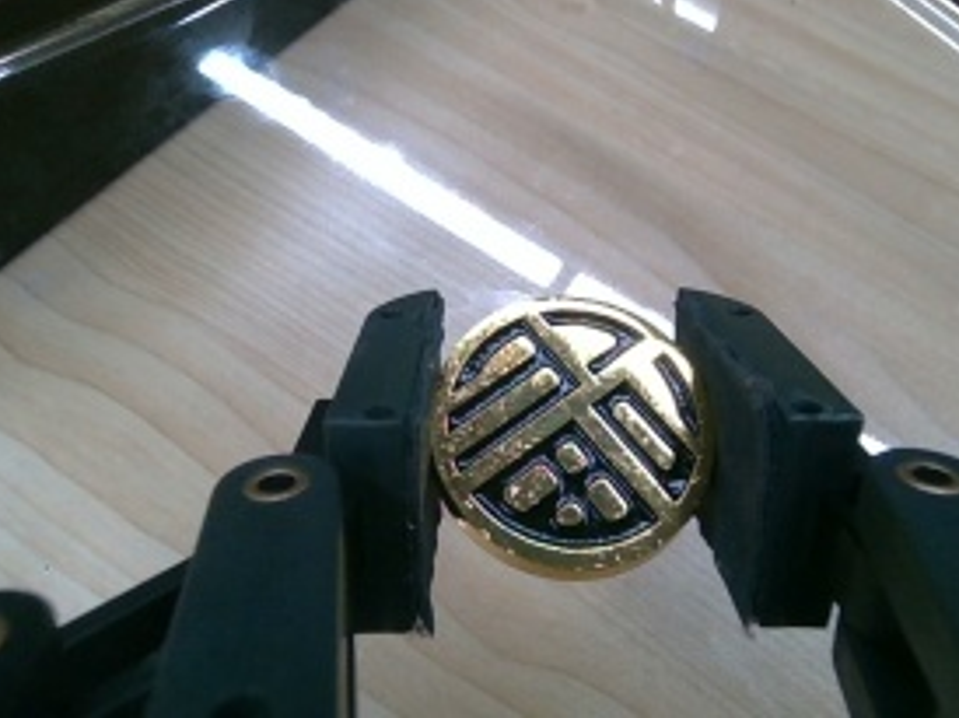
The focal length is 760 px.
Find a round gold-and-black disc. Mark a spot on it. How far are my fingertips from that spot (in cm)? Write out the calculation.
Where the fingertips would meet: pixel (555, 342), depth ≈ 11.2 cm
Round gold-and-black disc: pixel (565, 432), depth ≈ 8.8 cm
Ahead = object depth - fingertip depth = 8.8 - 11.2 = -2.4 cm
Right of the fingertips ≈ -0.1 cm
Down from the fingertips ≈ 0.9 cm
Total distance = sqrt(ahead^2 + right^2 + down^2) = sqrt((-2.4)^2 + (-0.1)^2 + 0.9^2) = 2.6 cm
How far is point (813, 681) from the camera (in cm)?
15.9
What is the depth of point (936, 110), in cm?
24.0
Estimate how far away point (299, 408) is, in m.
0.18
